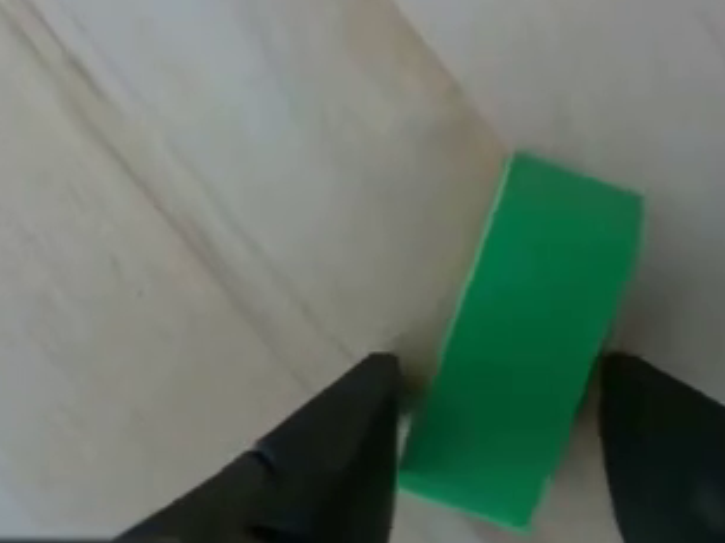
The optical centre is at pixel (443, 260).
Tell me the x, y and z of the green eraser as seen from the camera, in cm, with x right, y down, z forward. (0.9, 0.9, 8.5)
